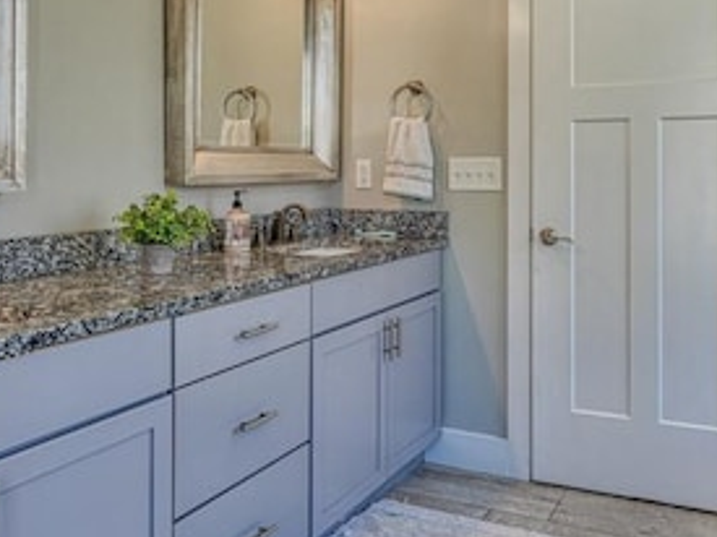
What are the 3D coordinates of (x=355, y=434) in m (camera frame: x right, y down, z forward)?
(0.01, 0.49, 2.39)

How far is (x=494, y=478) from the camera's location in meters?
2.83

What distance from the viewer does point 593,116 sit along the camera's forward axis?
2467 mm

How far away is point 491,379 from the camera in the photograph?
2823 millimetres

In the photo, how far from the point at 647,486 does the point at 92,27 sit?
228 cm

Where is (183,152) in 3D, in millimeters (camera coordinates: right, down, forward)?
(-521, -363, 2278)

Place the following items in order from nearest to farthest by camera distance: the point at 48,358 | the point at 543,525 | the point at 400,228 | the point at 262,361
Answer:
the point at 48,358, the point at 262,361, the point at 543,525, the point at 400,228

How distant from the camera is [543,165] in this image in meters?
2.58

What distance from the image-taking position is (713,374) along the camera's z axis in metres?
2.40

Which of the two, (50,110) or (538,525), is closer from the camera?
(50,110)

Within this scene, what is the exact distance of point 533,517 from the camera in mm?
2517

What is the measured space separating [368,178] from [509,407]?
102cm

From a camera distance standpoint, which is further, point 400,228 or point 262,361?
point 400,228

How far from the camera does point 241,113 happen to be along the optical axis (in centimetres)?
253

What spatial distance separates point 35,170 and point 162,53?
55 cm

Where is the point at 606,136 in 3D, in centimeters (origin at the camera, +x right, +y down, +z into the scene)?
(86, -46, 246)

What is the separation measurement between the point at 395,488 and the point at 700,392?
111cm

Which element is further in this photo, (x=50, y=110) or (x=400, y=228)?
(x=400, y=228)

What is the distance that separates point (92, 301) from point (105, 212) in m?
0.57

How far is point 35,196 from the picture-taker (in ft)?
6.38

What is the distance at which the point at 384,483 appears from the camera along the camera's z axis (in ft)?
8.48

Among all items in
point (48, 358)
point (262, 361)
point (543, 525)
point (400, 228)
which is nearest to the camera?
point (48, 358)

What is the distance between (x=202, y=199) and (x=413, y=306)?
2.69 ft
